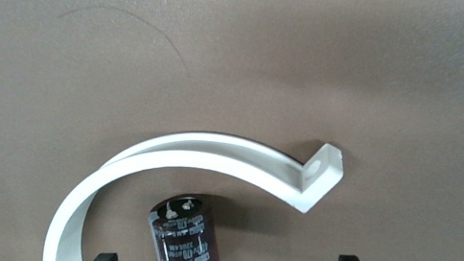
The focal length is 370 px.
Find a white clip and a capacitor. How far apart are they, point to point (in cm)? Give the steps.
White clip: at (209, 155), depth ≈ 15.7 cm
Capacitor: at (187, 249), depth ≈ 17.0 cm
Offset across the image ≈ 4.5 cm
Depth offset = 17.0 - 15.7 = 1.3 cm
Total distance = √(offset across the image² + depth offset²) = √(4.5² + 1.3²) = 4.7 cm
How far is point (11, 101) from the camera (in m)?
0.184
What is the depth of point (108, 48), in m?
0.170
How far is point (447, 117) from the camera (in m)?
0.165
